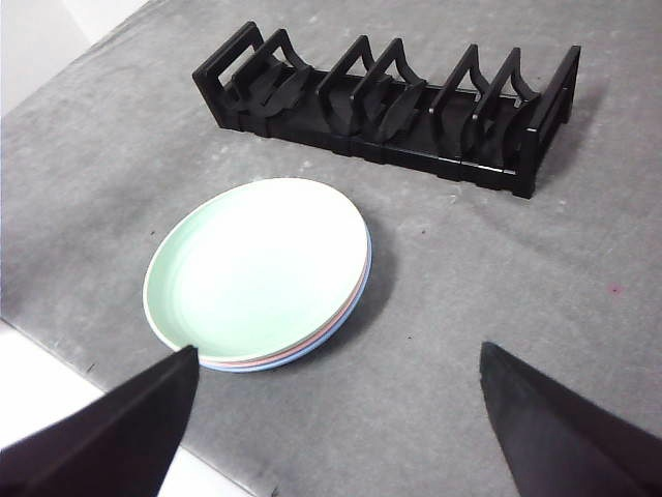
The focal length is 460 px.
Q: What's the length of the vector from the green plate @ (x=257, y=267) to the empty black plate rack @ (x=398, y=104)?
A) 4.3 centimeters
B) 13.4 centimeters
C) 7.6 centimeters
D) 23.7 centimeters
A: D)
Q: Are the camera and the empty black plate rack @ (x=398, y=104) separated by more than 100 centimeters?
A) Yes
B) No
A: B)
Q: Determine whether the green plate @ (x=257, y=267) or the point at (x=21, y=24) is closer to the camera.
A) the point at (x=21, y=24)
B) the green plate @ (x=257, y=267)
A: B)
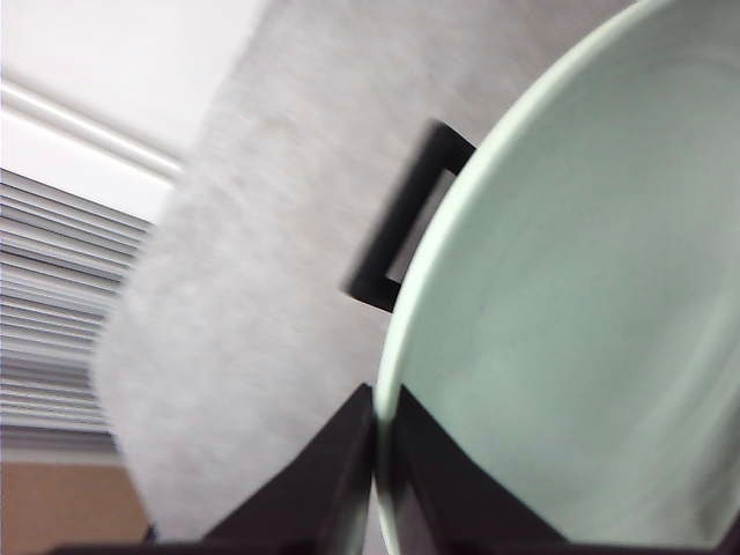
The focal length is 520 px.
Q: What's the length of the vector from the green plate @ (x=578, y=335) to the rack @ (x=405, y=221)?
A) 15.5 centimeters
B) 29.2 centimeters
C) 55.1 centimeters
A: A)
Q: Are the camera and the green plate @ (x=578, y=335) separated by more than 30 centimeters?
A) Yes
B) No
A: B)
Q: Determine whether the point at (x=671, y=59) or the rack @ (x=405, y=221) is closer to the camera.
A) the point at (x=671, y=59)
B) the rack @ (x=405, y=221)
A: A)
